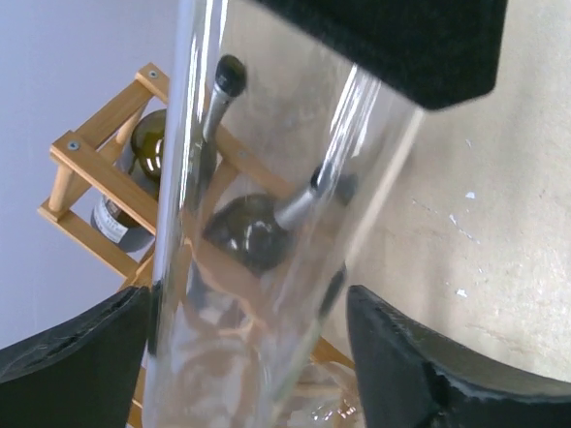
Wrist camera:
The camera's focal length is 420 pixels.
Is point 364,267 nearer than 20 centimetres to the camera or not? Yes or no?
No.
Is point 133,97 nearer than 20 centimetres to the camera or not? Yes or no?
No.
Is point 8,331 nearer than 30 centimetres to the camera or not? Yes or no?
No.
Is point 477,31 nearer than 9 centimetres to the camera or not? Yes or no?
Yes.
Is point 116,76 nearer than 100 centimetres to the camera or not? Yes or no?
Yes.
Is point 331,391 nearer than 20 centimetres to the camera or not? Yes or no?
No.
